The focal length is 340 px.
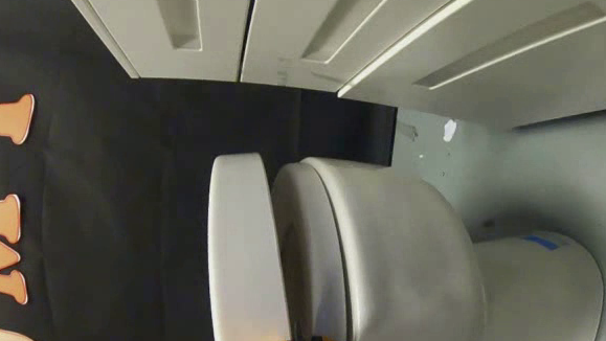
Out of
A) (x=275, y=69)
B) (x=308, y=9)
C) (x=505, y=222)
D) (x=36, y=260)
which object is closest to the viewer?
(x=308, y=9)

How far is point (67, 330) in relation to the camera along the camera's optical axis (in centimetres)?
82.2

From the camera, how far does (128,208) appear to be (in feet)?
2.940

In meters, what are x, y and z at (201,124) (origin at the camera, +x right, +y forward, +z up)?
(-0.290, 0.950, 0.155)

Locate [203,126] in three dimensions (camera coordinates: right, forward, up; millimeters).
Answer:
(-284, 952, 151)

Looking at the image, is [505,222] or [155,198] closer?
[505,222]

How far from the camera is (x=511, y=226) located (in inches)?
19.47

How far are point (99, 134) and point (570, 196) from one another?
109.8 centimetres

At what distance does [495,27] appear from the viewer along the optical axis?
7.19 inches

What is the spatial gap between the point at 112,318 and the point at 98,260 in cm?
22.8

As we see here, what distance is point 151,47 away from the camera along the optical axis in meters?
0.282

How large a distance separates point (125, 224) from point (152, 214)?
91 mm

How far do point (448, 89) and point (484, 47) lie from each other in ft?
0.344

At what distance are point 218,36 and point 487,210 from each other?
1.786 ft

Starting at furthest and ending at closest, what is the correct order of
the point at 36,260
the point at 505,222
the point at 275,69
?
the point at 36,260 → the point at 505,222 → the point at 275,69

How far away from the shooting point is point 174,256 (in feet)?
3.067

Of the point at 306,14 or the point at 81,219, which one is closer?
the point at 306,14

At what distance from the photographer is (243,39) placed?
0.891 ft

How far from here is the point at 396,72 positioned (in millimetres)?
299

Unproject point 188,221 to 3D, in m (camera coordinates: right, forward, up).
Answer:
(-0.332, 0.946, -0.163)

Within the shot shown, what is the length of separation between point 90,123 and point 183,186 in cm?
36.3

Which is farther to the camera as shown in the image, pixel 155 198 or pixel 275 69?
pixel 155 198

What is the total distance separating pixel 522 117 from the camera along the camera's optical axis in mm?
369
